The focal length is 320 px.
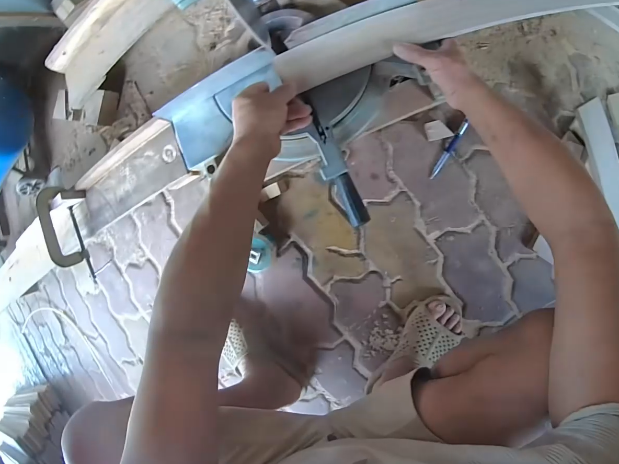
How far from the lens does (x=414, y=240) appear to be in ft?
1.86

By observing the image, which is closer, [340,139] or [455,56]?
[455,56]

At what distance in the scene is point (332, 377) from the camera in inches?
25.57

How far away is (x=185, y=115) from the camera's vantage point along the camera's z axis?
496 mm

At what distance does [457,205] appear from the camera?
0.54 meters

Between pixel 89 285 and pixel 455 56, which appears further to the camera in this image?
pixel 89 285

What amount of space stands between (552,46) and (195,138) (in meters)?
0.72

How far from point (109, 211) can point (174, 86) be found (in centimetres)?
30.3

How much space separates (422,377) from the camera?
37.3 cm

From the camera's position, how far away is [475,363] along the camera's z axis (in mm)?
284

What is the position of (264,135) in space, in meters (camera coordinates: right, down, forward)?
(-0.055, -0.116, 0.374)

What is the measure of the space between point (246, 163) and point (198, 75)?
0.40m

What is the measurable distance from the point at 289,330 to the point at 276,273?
0.12 meters

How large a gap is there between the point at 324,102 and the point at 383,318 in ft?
1.36

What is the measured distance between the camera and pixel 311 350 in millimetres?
641

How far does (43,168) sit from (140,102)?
0.45m

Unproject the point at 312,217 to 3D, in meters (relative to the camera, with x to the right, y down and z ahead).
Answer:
(0.006, -0.027, 0.590)

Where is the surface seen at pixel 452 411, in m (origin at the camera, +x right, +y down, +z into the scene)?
(0.142, 0.188, 0.271)

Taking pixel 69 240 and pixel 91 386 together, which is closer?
pixel 69 240

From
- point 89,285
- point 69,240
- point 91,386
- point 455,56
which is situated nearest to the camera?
point 455,56

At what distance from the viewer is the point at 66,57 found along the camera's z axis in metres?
0.53

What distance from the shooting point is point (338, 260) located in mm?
604

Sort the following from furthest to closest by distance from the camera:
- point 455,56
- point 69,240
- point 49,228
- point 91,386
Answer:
point 91,386 > point 69,240 > point 49,228 > point 455,56
